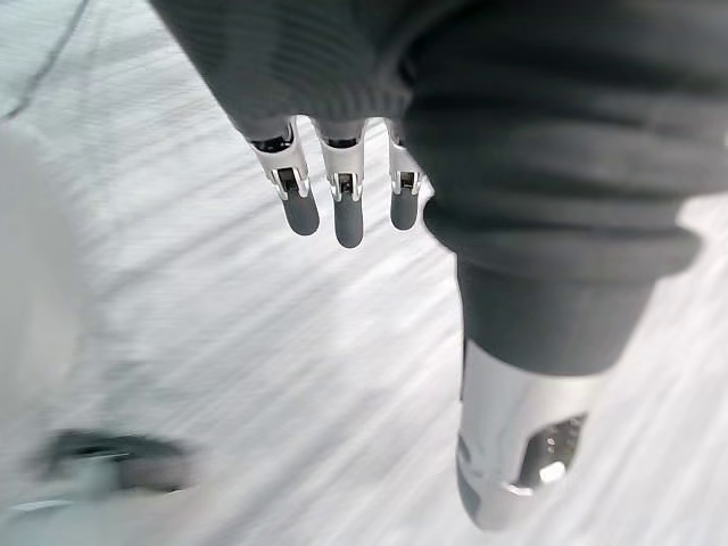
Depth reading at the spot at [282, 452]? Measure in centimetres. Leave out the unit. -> 53.7
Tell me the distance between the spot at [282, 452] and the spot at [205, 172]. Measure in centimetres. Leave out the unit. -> 44.6
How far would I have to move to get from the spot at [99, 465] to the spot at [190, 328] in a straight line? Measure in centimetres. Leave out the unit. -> 19.8
